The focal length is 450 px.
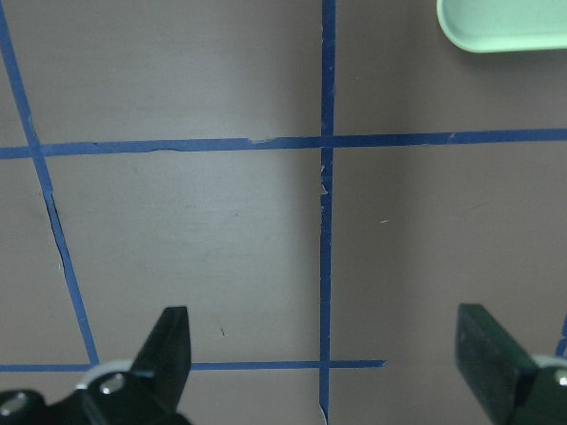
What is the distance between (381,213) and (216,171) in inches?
5.71

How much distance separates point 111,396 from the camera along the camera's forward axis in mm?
95

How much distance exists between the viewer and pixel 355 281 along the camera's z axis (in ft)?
1.361

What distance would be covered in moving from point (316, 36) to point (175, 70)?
0.108 metres

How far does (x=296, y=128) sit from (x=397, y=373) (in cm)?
28.0

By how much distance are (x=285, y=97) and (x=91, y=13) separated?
152 mm

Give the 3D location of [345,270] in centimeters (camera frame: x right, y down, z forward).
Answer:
(5.7, 5.3, 41.0)

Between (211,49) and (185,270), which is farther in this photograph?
(185,270)

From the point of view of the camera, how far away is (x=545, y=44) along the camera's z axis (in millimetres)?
311

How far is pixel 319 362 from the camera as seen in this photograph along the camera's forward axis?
18.05 inches

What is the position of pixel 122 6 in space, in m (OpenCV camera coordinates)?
(-0.115, -0.147, 0.317)

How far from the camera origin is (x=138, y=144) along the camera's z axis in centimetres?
36.1

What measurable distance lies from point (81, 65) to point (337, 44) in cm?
19.3

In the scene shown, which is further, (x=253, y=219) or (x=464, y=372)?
(x=253, y=219)

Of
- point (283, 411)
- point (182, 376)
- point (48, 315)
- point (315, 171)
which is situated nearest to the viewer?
point (182, 376)

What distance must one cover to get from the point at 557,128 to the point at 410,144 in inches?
4.58

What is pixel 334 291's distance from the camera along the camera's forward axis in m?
0.420

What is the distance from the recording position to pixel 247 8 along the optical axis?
31.6 centimetres

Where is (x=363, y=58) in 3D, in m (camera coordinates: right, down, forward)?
(0.059, -0.114, 0.329)

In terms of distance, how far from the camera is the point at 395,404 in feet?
1.585

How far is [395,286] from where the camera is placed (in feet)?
1.366

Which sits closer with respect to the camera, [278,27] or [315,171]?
[278,27]

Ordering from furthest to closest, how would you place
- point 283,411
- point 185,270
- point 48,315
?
1. point 283,411
2. point 48,315
3. point 185,270
